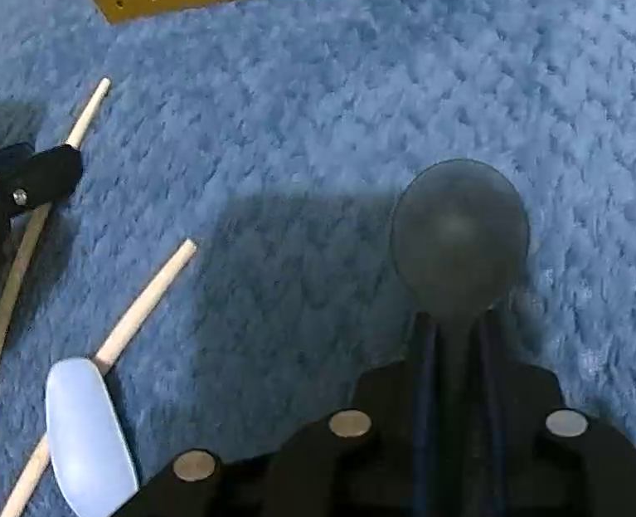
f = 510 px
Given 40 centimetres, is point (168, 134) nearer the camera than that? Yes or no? Yes.
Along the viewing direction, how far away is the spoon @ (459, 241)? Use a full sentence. From where the picture was taken, the spoon @ (459, 241) is about 13 centimetres away.
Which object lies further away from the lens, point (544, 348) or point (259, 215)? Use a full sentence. Of point (544, 348) and point (259, 215), the one with the larger depth is point (259, 215).
